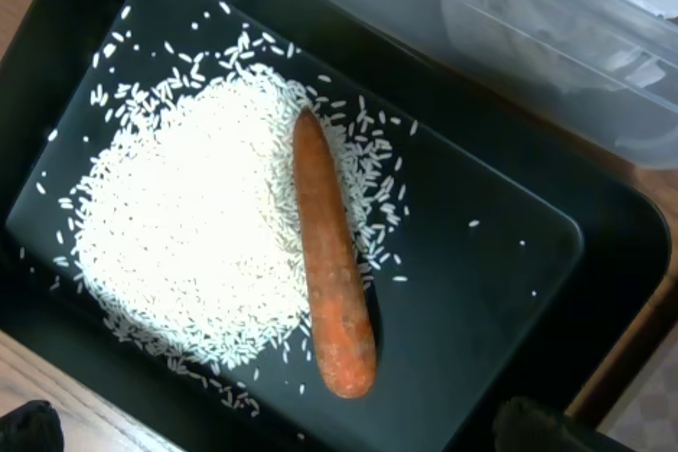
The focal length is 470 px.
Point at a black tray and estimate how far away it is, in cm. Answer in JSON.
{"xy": [483, 342], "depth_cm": 22.3}
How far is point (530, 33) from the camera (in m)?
0.17
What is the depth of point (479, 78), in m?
0.21
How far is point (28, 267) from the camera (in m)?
0.24
